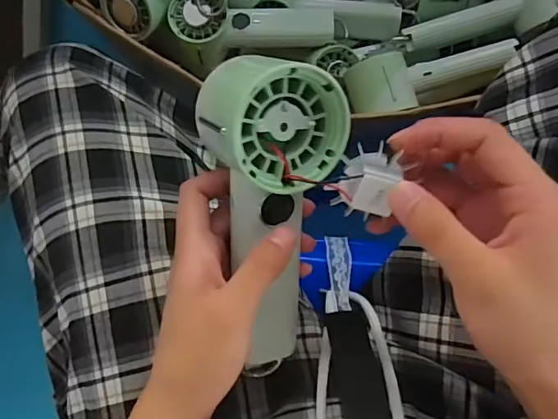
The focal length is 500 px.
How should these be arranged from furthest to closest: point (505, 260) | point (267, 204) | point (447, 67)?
point (447, 67) → point (267, 204) → point (505, 260)

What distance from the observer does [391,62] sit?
49.9cm

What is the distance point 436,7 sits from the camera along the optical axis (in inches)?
22.54

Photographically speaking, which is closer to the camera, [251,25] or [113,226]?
[113,226]

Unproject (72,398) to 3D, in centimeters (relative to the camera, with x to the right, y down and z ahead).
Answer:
(-15.2, 14.0, 35.7)

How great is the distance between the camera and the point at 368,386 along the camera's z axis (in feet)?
0.928

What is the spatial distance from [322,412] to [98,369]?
157 millimetres

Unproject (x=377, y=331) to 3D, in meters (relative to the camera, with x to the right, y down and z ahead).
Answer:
(0.067, 0.083, 0.344)

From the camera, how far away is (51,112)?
38.3cm

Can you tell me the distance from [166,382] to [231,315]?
0.158ft

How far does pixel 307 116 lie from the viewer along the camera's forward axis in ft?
0.837

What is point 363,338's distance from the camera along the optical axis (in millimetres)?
302

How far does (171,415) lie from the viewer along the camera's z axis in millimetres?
247

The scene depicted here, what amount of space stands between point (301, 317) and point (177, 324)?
4.69 inches

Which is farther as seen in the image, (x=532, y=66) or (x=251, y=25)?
(x=251, y=25)

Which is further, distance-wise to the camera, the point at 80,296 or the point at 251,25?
the point at 251,25

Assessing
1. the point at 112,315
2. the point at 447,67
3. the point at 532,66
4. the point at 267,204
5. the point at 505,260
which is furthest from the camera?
the point at 447,67

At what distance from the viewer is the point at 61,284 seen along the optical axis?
1.175ft

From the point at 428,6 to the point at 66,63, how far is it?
39.9cm

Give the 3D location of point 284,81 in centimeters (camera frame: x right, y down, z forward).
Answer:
(0.2, -6.3, 24.4)

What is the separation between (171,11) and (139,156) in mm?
211

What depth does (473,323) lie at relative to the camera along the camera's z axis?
231 millimetres

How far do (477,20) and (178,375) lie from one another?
1.566 ft
